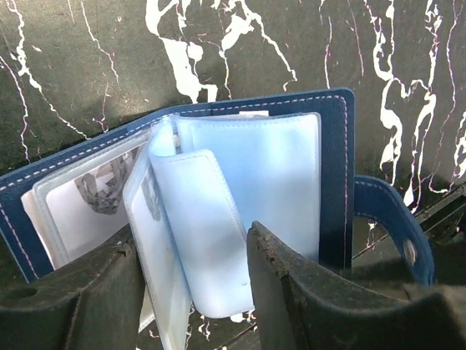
<question>Sideways distance, fingertips to the wallet @ column 234, row 162? Tell me briefly.</question>
<answer>Maybe 0.6 in right.</answer>
<question>Teleop check — nudging the hand 1.4 in forward, would it still be short of the wallet @ column 234, row 162?</question>
<answer>nope</answer>
